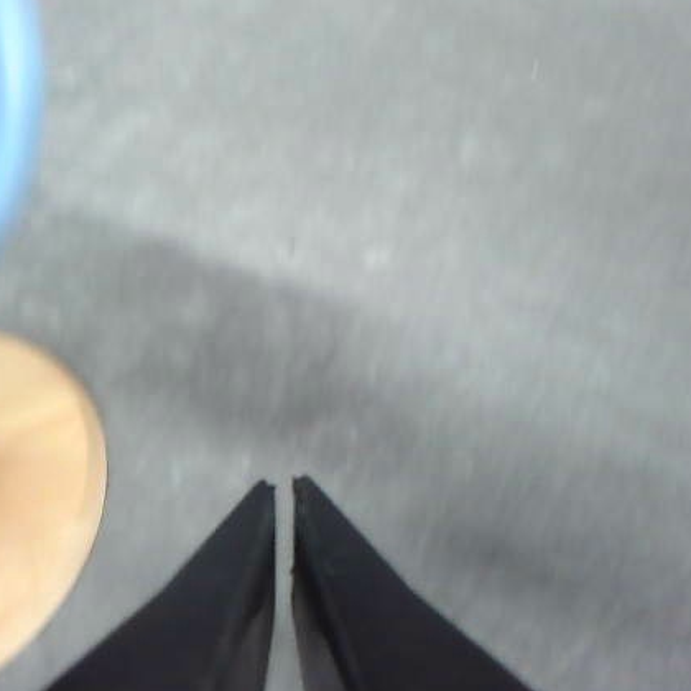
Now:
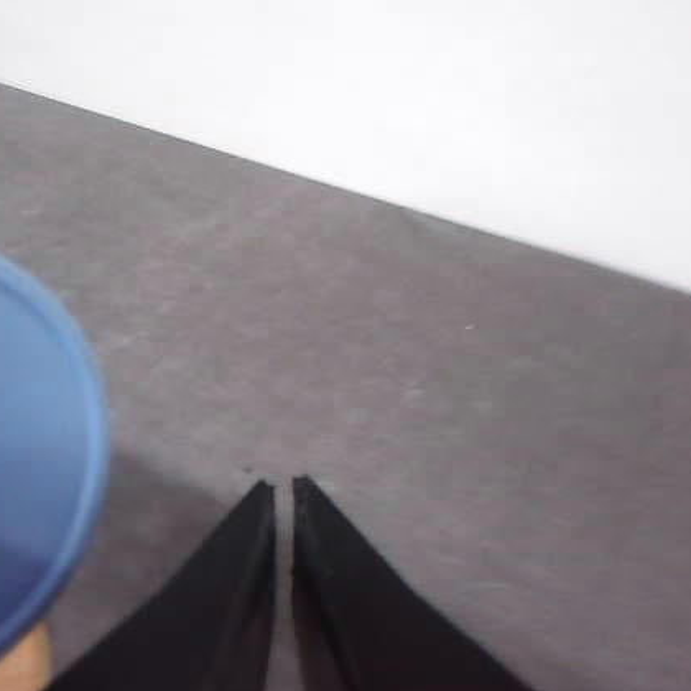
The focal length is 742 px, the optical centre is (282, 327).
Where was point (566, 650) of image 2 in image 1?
[649, 402]
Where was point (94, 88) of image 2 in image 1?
out of view
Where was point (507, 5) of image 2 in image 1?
out of view
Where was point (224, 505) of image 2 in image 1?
[269, 282]
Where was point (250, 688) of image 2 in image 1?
on the gripper
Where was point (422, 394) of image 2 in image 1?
[481, 149]
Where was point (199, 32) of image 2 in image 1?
out of view
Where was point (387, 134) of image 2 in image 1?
out of view
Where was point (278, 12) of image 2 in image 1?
out of view
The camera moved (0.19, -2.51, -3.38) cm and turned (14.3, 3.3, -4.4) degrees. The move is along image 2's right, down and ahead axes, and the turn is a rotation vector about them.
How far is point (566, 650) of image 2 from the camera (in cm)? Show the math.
Match in image 1: (649, 402)
Lens distortion: small
Without the rotation = (649, 402) rotated by (-14.3, -3.3, 4.4) degrees = (604, 621)
Disparity in x = 604 - 566 = 38 px
Pixels from centre = 604 - 282 = 322 px
Depth = (focal length * move right - pixels from centre * move ahead) / disparity = (742 * 0.19 - 322 * (-3.38)) / 38 = (140.98 - (-1088.36)) / 38 = 1229.34 / 38 = 32.4 cm
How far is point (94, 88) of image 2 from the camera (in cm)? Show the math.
Match in image 1: out of view, so can't triangulate
Depth ≈ 66.6 cm
